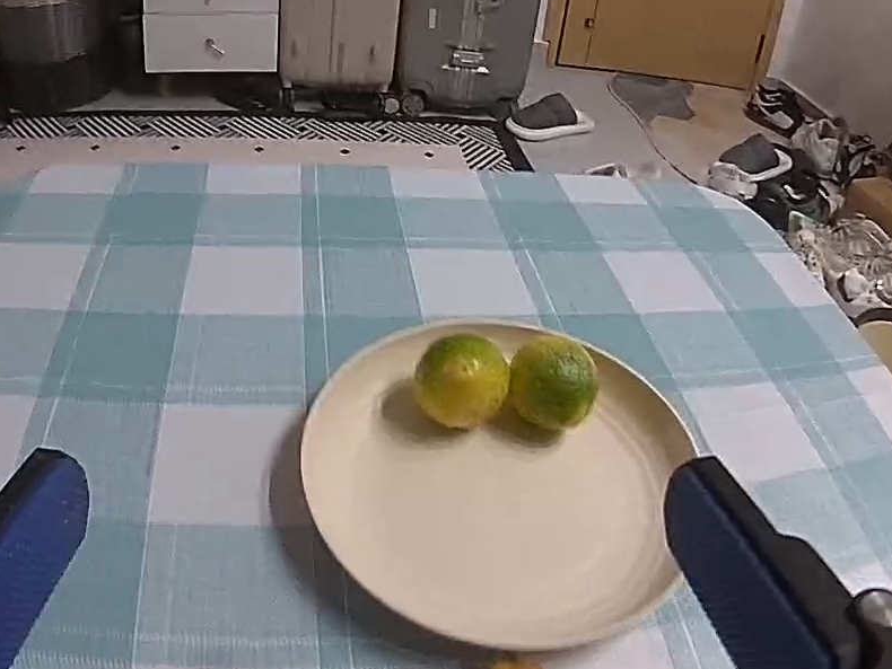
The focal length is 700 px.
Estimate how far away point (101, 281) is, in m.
0.484
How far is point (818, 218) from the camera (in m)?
1.660
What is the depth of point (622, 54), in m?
2.682
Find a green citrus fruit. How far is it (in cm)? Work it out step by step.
Position in the image: (460, 381)
Edges: (461, 334), (461, 428)
Apparent size = 428 - 334 = 94 px
True size ≈ 5.2 cm
Depth = focal length * true size / apparent size = 700 * 5.2 / 94 = 38.7 cm
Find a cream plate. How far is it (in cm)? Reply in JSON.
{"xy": [504, 534], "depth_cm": 33.9}
